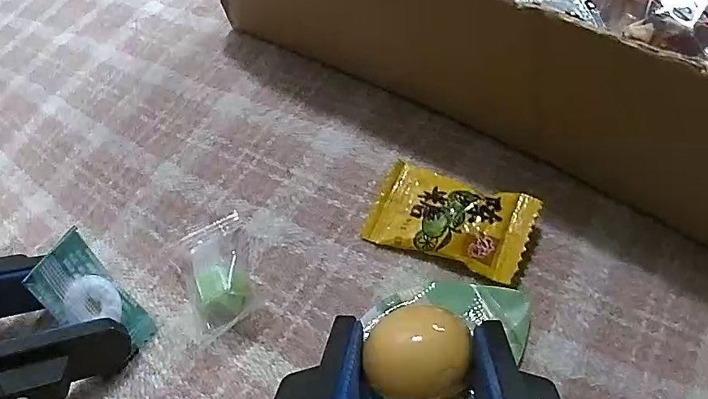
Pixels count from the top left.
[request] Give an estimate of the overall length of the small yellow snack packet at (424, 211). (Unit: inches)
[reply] 1.9 in
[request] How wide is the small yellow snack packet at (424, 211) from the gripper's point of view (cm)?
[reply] 2.3 cm
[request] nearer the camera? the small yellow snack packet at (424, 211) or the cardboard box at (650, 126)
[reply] the cardboard box
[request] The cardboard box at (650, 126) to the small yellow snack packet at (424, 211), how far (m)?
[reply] 0.070 m
